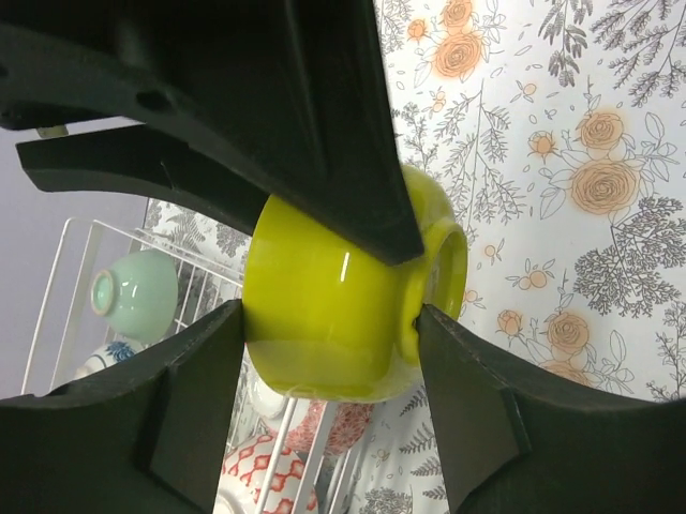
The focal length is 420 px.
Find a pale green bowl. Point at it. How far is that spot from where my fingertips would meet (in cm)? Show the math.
Where the fingertips would meet: at (330, 311), depth ≈ 14.9 cm
Pale green bowl: at (134, 293), depth ≈ 46.8 cm
Ahead = object depth - fingertip depth = 46.8 - 14.9 = 31.9 cm
Right of the fingertips ≈ -22.3 cm
Down from the fingertips ≈ 1.9 cm
Straight-line distance = √(ahead² + right² + down²) = √(31.9² + (-22.3)² + 1.9²) = 39.0 cm
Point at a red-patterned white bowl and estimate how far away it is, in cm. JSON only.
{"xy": [243, 470], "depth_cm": 34.5}
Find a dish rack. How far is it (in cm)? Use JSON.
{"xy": [89, 241], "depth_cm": 51.1}
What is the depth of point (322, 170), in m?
0.114
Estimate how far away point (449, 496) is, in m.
0.108
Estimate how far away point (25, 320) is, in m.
0.561
